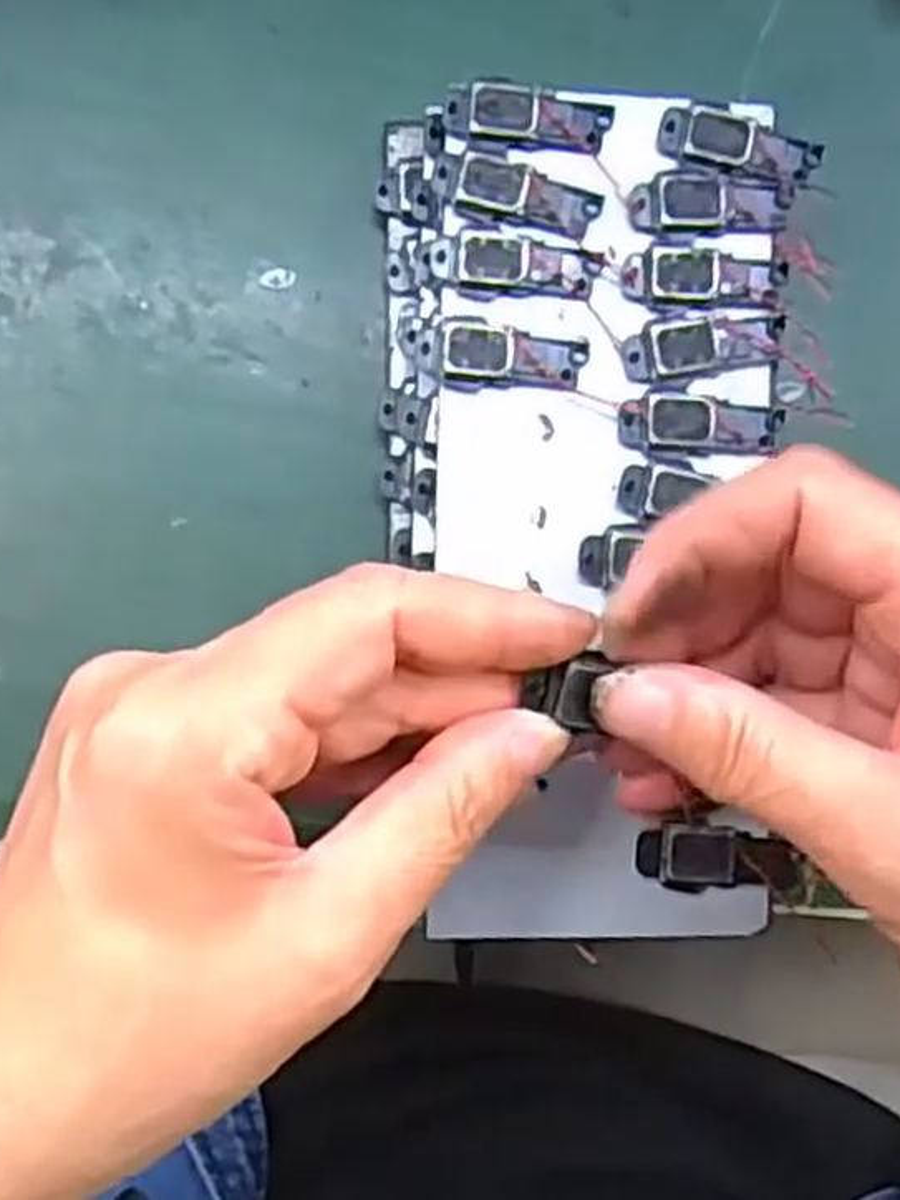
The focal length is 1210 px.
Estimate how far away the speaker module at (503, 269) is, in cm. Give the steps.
Edge pixels: (426, 255), (598, 275)
Real size ≈ 4.1 cm
Apparent size = √((598 − 426)² + (275 − 255)²) = 173 px
Distance from the camera = focal length × real size / apparent size = 1210 × 4.1 / 173 = 28.7 cm
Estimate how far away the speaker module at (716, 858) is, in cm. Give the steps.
Edge pixels: (634, 855), (797, 867)
Real size ≈ 3.8 cm
Apparent size = √((797 − 634)² + (867 − 855)²) = 163 px
Distance from the camera = focal length × real size / apparent size = 1210 × 3.8 / 163 = 28.2 cm
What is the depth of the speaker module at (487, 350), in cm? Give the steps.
Edge pixels: (406, 339), (587, 360)
Real size ≈ 4.3 cm
Apparent size = √((587 − 406)² + (360 − 339)²) = 182 px
Distance from the camera = focal length × real size / apparent size = 1210 × 4.3 / 182 = 28.6 cm
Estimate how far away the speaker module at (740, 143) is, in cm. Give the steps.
Edge pixels: (659, 124), (821, 162)
Real size ≈ 4.0 cm
Apparent size = √((821 − 659)² + (162 − 124)²) = 166 px
Distance from the camera = focal length × real size / apparent size = 1210 × 4.0 / 166 = 29.2 cm
